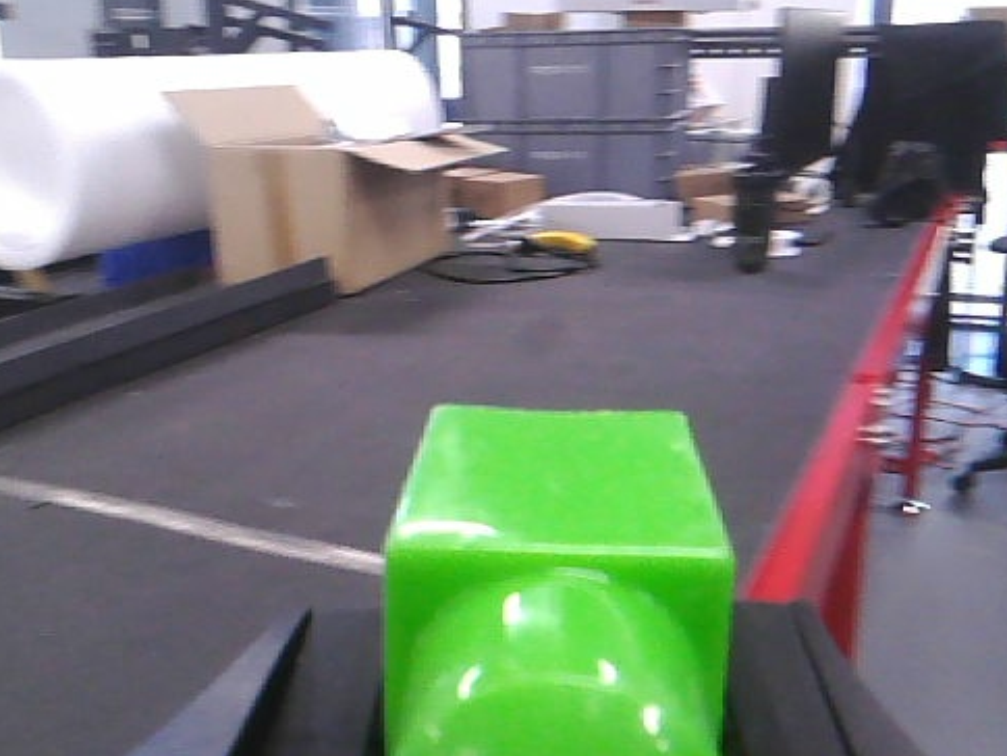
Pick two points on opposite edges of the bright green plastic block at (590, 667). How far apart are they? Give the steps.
True span ~ 3.1 cm
Edge pixels: (387, 664), (725, 669)
Span in pixels = sqrt((725 - 387)**2 + (669 - 664)**2) = 338 px
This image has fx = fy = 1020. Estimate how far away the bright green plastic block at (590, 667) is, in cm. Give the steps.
Depth = focal length * true span / span in pixels = 1020 * 3.1 / 338 = 9.4 cm
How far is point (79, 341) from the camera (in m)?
1.257
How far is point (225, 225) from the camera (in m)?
1.708
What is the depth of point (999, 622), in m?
2.045
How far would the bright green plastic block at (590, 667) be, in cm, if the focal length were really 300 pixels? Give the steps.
Depth = focal length * true span / span in pixels = 300 * 3.1 / 338 = 2.8 cm
